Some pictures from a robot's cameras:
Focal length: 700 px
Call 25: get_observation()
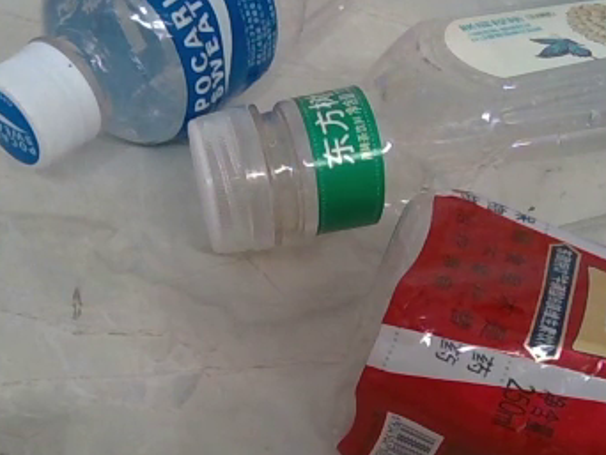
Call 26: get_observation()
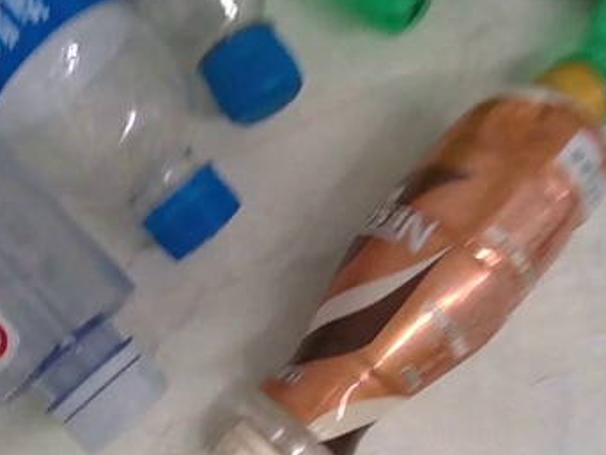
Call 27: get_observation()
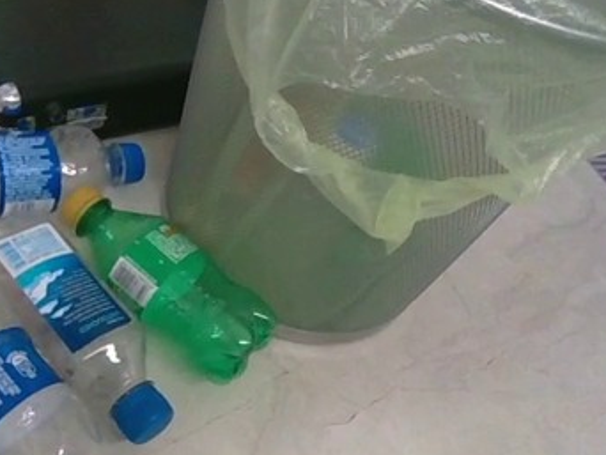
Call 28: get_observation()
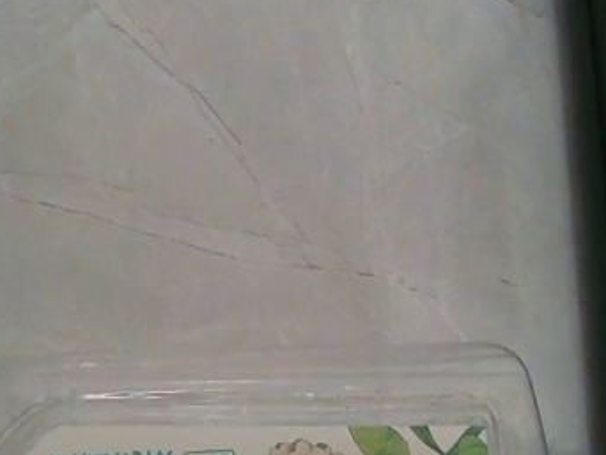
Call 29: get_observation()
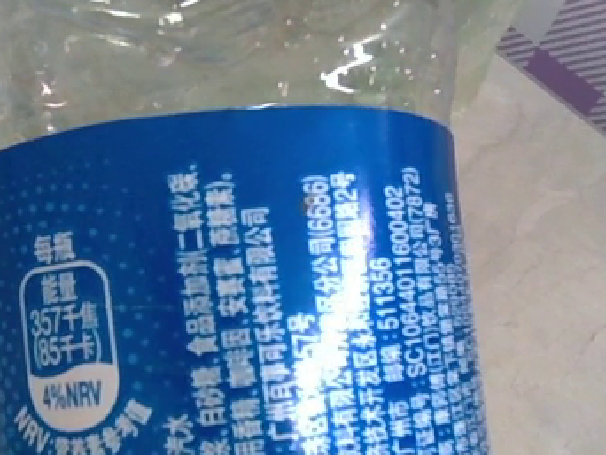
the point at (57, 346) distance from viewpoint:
0.063 m
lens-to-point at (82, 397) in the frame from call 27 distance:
0.373 m
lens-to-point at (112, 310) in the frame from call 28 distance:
0.159 m
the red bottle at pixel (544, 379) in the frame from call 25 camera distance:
0.123 m
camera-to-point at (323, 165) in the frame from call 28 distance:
0.188 m
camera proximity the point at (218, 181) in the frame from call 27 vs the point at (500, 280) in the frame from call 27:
the point at (218, 181) in the frame from call 27
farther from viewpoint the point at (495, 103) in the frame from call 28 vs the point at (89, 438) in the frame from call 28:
the point at (495, 103) in the frame from call 28
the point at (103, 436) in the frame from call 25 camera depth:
0.163 m
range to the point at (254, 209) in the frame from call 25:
0.189 m
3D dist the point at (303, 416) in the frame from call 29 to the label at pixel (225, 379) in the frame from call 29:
0.008 m
